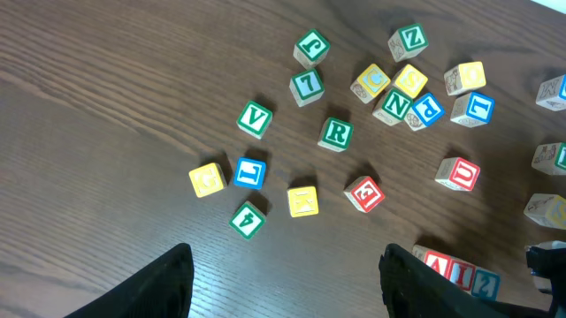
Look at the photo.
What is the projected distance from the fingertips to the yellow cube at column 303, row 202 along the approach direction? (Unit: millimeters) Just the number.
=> 190
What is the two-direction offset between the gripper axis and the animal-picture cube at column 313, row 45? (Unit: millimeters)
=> 33 right and 45 up
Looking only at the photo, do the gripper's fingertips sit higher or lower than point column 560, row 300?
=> higher
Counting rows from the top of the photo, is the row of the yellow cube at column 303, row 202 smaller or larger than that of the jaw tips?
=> smaller
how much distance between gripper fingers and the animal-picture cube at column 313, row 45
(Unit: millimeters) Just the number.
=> 287
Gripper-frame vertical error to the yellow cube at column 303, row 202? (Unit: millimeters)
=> 109 down
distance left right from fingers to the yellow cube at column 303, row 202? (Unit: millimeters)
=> 21 right
